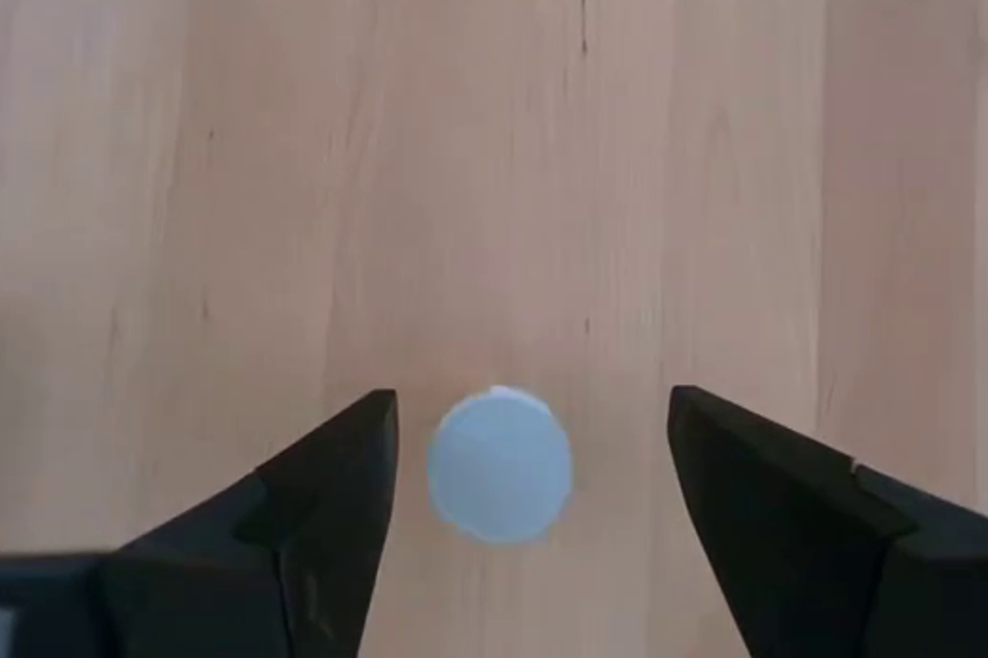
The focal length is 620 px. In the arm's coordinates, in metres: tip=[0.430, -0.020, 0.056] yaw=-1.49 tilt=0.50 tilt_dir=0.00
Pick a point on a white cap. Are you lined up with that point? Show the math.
White cap: pixel (497, 450)
Spot straight below the gripper: (545, 417)
Gap right in the picture ≈ -0.009 m
Gap up in the picture ≈ -0.006 m
Picture right, in the arm's axes = (cos(yaw), sin(yaw)) = (cos(-1.49), sin(-1.49)) = (0.081, -0.997)
Picture up, in the arm's axes = (-sin(yaw), cos(yaw)) = (0.997, 0.081)
Move = gap right · picture right + gap up · picture up = -0.009 · (0.081, -0.997) + (-0.006) · (0.997, 0.081) = (-0.007, 0.008) m
Goal = tip + move = (0.430, -0.020) + (-0.007, 0.008) = (0.423, -0.012) m
Length of the move = √((-0.007)² + 0.008²) = 0.011 m
Lined up (within 0.02 m)? 0.011 < 0.02, so yes
